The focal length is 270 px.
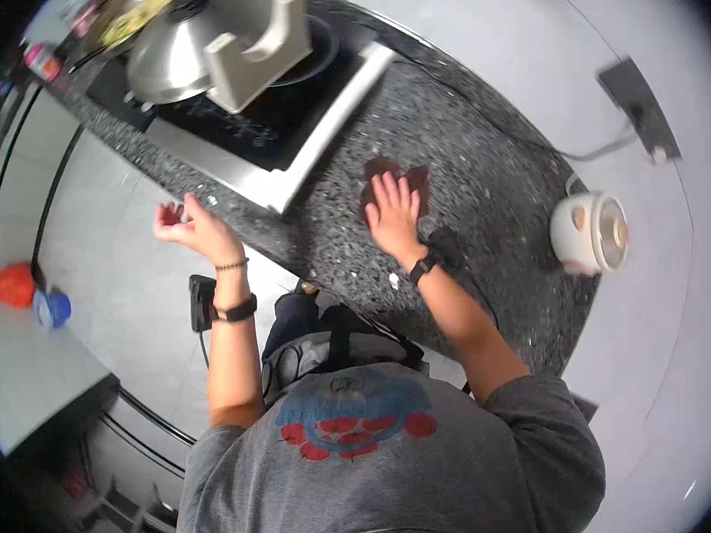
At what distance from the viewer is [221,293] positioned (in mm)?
299

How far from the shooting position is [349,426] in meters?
0.200

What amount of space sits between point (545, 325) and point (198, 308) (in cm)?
80.7

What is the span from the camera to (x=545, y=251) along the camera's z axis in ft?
2.003

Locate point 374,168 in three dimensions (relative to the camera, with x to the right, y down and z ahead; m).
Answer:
(0.037, -0.195, 0.520)

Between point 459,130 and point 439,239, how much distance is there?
0.314 metres

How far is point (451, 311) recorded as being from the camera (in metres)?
0.409

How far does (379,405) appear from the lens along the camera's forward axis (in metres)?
0.226

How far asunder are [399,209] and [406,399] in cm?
35.5

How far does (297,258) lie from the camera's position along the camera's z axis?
51.0 centimetres

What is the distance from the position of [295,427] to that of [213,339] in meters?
0.171

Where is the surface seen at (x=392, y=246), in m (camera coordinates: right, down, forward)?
(0.065, -0.036, 0.476)

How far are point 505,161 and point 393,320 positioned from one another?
1.577 feet

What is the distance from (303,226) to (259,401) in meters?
0.320

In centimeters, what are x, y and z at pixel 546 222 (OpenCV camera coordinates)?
(51.9, -11.9, 60.6)

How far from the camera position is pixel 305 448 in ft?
0.582

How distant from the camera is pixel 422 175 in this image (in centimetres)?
53.6

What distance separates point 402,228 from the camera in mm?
482
